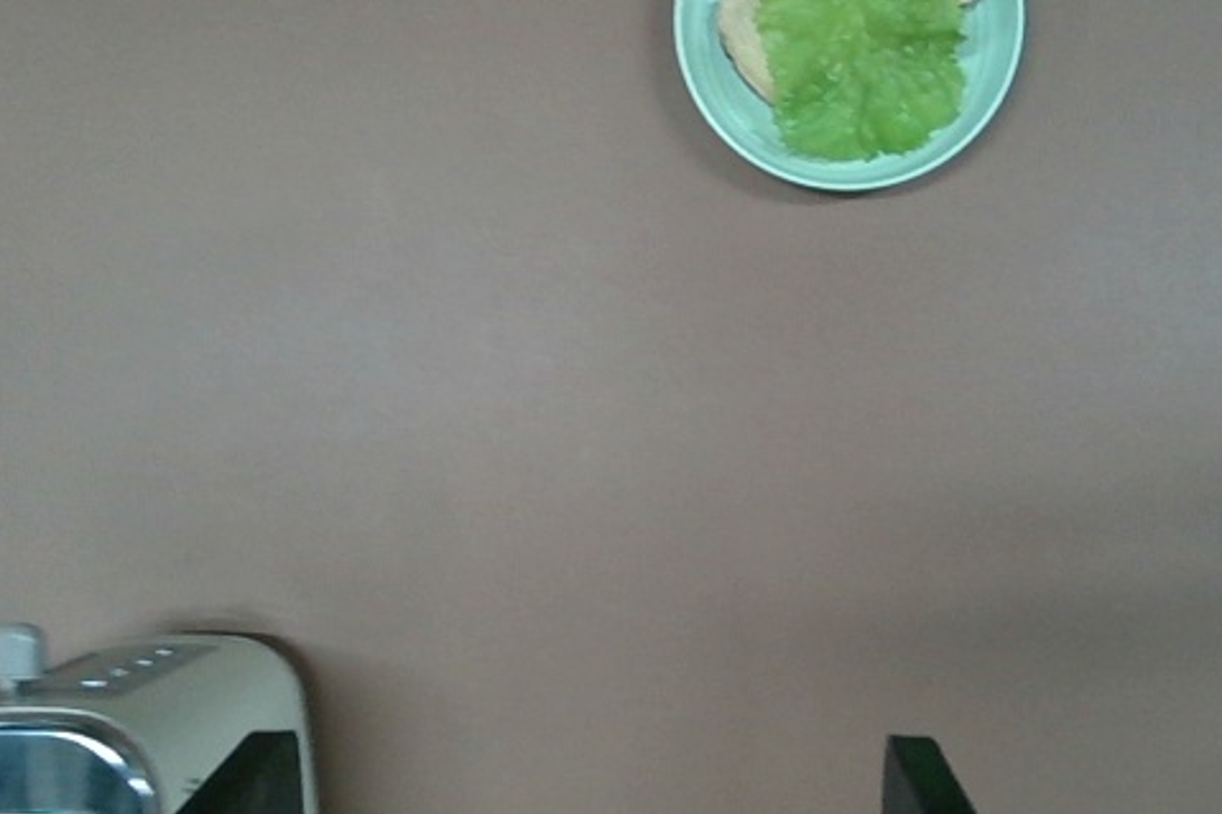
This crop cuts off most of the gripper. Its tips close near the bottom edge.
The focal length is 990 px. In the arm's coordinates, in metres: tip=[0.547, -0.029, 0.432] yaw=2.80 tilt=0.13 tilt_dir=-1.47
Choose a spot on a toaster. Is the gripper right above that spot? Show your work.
Toaster: at (85, 771)
Spot straight below the gripper: (678, 544)
Gap right in the image ~ -0.258 m
Gap up in the image ~ -0.079 m
Image right, in the arm's axes = (cos(yaw), sin(yaw)) = (cos(2.80), sin(2.80)) = (-0.942, 0.335)
Image up, in the arm's axes = (-sin(yaw), cos(yaw)) = (-0.335, -0.942)
Move = gap right * image right + gap up * image up = -0.258 * (-0.942, 0.335) + (-0.079) * (-0.335, -0.942) = (0.270, -0.012) m
Target = tip + move = (0.547, -0.029) + (0.270, -0.012) = (0.817, -0.041) m
Length of the move = sqrt(0.270**2 + (-0.012)**2) = 0.270 m
Lined up (within 0.02 m)? 0.270 >= 0.02, so no
